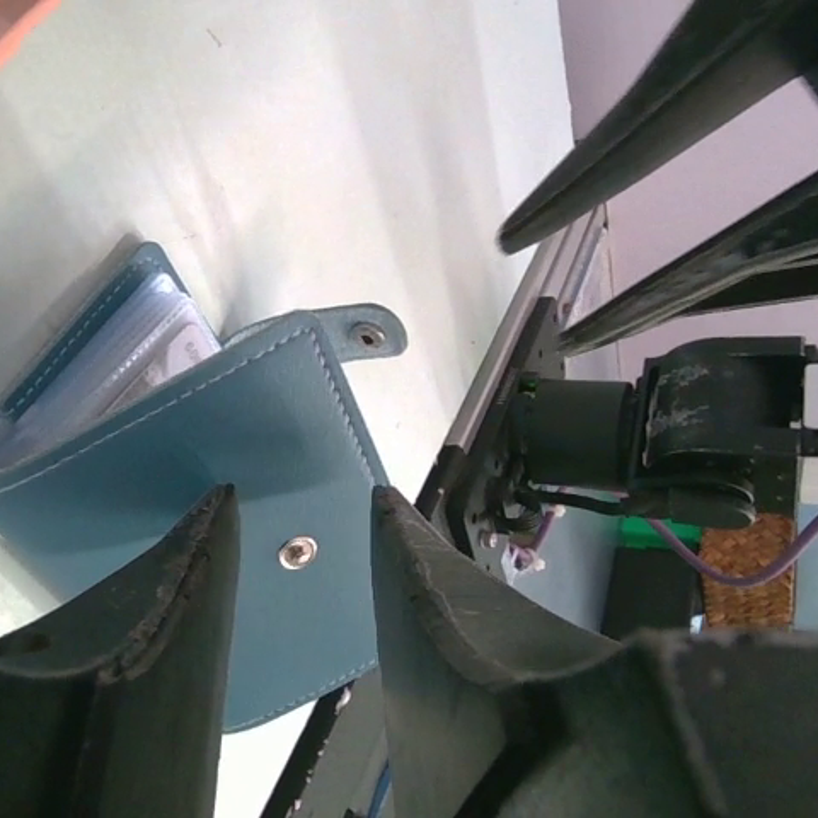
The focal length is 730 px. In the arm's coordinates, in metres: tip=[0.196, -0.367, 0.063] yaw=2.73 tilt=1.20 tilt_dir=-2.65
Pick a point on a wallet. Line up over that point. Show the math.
Wallet: at (181, 452)
Going straight down, the gripper lands at: (279, 496)
Offset right in the picture ≈ -0.019 m
Offset up in the picture ≈ 0.011 m
Picture right, in the arm's axes = (cos(yaw), sin(yaw)) = (cos(2.73), sin(2.73)) = (-0.916, 0.400)
Picture up, in the arm's axes = (-sin(yaw), cos(yaw)) = (-0.400, -0.916)
Move = offset right × picture right + offset up × picture up = -0.019 × (-0.916, 0.400) + 0.011 × (-0.400, -0.916) = (0.013, -0.018) m
Goal = tip + move = (0.196, -0.367) + (0.013, -0.018) = (0.209, -0.385) m
Distance to move = √(0.013² + (-0.018)²) = 0.022 m
Already lined up (within 0.02 m)? 0.022 ≥ 0.02, so no
